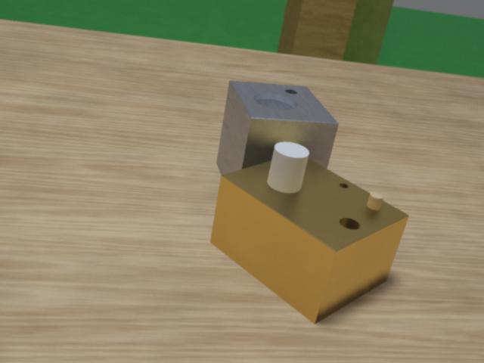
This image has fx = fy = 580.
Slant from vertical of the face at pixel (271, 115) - 89°
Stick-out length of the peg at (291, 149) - 2 centimeters
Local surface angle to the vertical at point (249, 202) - 0°
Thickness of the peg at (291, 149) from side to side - 2 centimeters
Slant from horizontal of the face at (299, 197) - 0°
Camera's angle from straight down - 62°
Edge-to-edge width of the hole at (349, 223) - 1 centimeter
